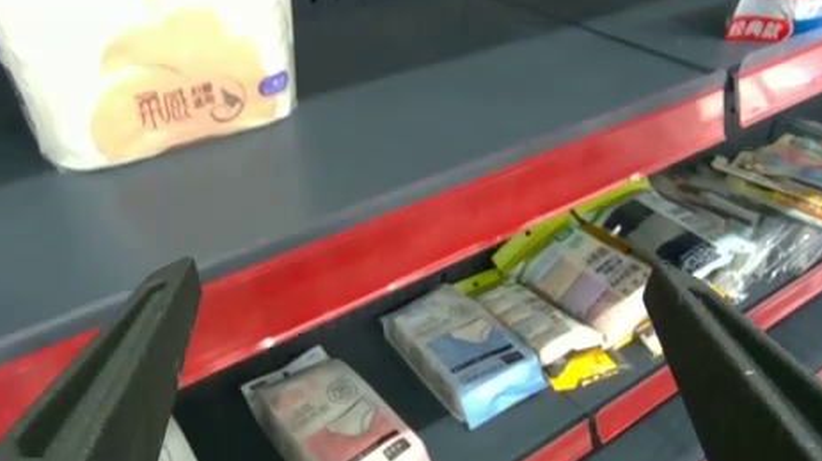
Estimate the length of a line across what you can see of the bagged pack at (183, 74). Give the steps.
True span: about 15.6 cm
Edge pixels: (11, 74), (292, 74)
Span in the image = 292 - 11 = 281 px
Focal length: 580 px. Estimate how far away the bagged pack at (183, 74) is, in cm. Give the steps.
Distance from the camera = focal length * true span / span in the image = 580 * 15.6 / 281 = 32.2 cm
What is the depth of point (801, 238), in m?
0.866
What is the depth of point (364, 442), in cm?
64.9
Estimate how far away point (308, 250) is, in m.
0.297
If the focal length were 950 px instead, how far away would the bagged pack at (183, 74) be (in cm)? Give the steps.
Distance from the camera = focal length * true span / span in the image = 950 * 15.6 / 281 = 52.7 cm
